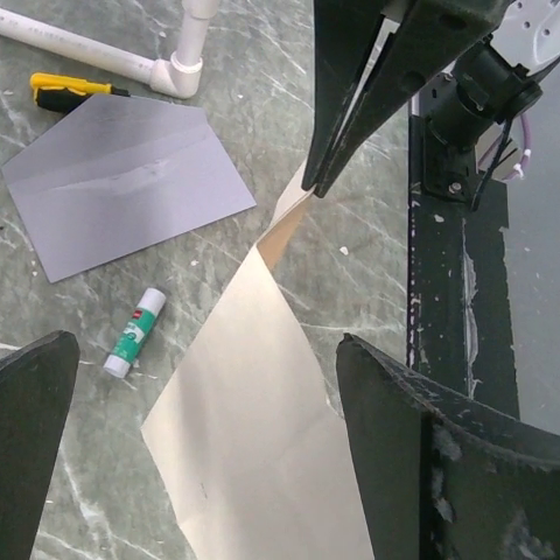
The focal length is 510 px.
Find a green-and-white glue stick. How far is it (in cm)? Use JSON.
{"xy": [134, 333], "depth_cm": 42.9}
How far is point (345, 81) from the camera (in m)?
0.18
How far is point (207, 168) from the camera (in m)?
0.53
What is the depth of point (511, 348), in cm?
52.1
